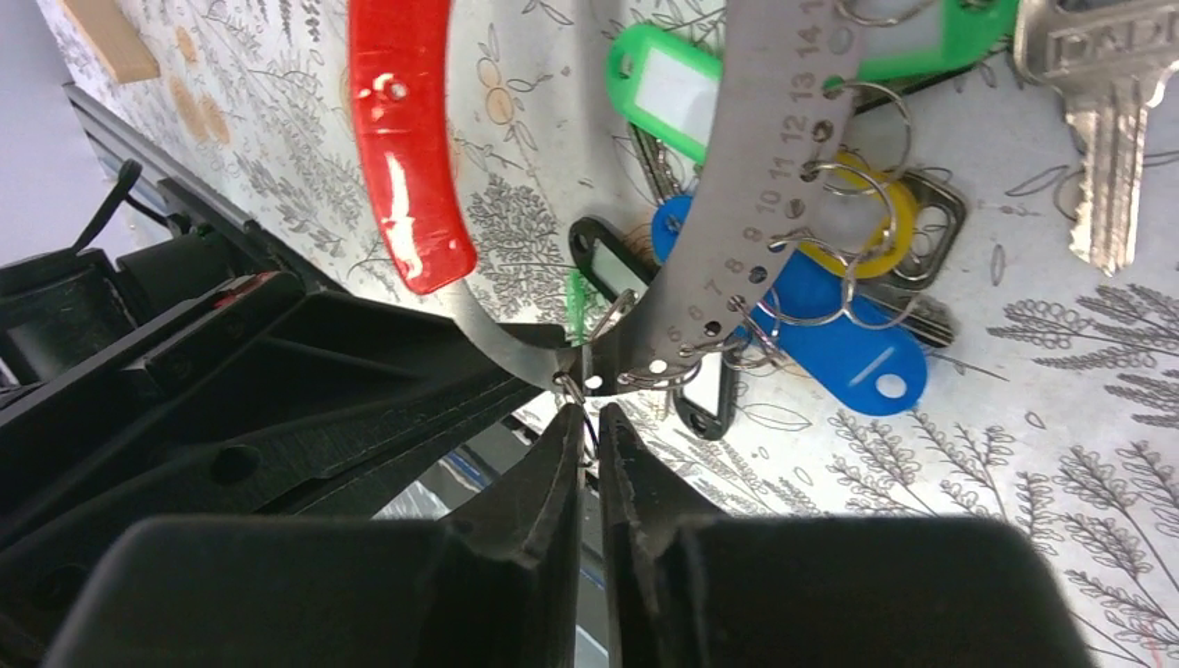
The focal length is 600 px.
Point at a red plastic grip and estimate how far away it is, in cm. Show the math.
Location: (419, 208)
Endpoints: (359, 150), (447, 141)
Apparent size = sqrt((447 - 359)^2 + (150 - 141)^2) = 88 px
Physical size: about 1.7 cm
Depth = focal length * physical size / apparent size = 600 * 1.7 / 88 = 11.6 cm
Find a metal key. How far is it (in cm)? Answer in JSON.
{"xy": [1103, 52], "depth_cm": 9.4}
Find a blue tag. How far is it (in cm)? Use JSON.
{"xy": [865, 362], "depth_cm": 13.4}
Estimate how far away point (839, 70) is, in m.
0.107
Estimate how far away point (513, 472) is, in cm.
9.7
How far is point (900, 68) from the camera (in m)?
0.110
